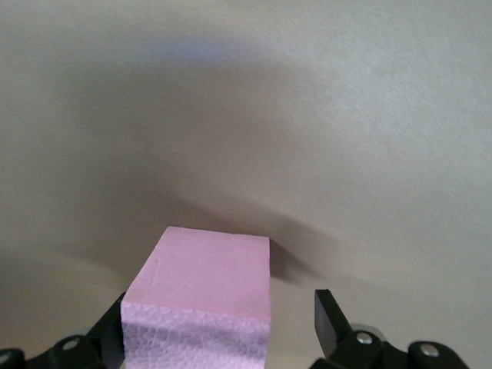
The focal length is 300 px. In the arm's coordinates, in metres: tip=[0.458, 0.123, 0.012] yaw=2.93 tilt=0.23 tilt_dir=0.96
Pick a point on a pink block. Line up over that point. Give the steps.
Pink block: pixel (195, 305)
Where the gripper would land: (228, 294)
Error right in the image ≈ -0.006 m
Error up in the image ≈ 0.027 m (measured in the arm's xy plane; from this camera angle, the point appears below the landing spot)
Image right, in the arm's axes = (cos(yaw), sin(yaw)) = (cos(2.93), sin(2.93)) = (-0.978, 0.210)
Image up, in the arm's axes = (-sin(yaw), cos(yaw)) = (-0.210, -0.978)
Move = error right * image right + error up * image up = -0.006 * (-0.978, 0.210) + 0.027 * (-0.210, -0.978) = (0.000, -0.028) m
Goal = tip + move = (0.458, 0.123) + (0.000, -0.028) = (0.458, 0.095) m
Length of the move = sqrt(0.000^2 + (-0.028)^2) = 0.028 m
Lined up before the move (within 0.02 m)? 0.028 >= 0.02, so no
